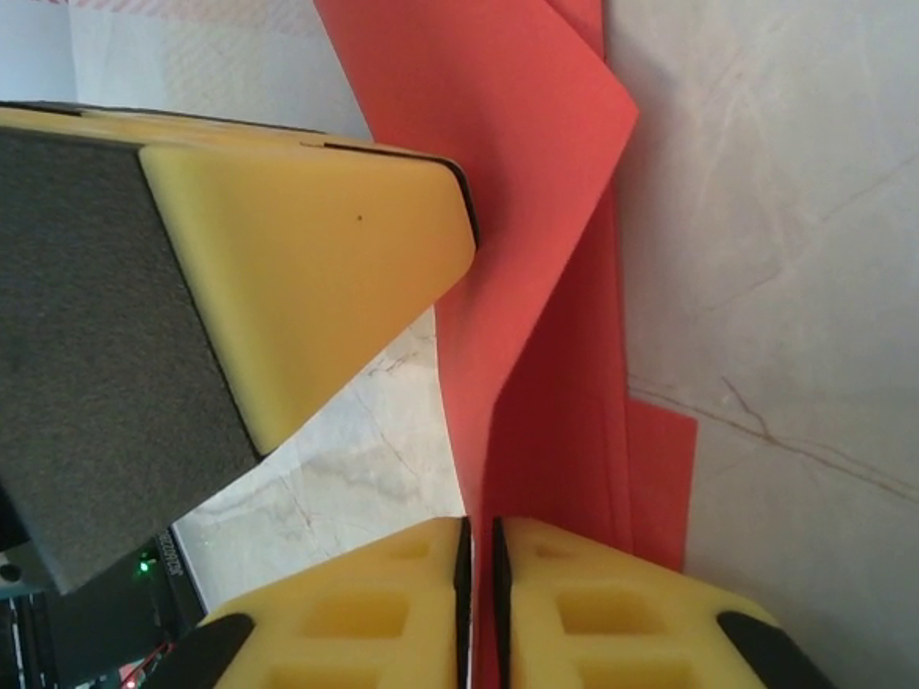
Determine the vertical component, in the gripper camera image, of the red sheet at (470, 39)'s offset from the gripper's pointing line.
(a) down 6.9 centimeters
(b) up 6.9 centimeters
b
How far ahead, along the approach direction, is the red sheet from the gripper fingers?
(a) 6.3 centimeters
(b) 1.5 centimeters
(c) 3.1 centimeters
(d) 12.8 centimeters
c
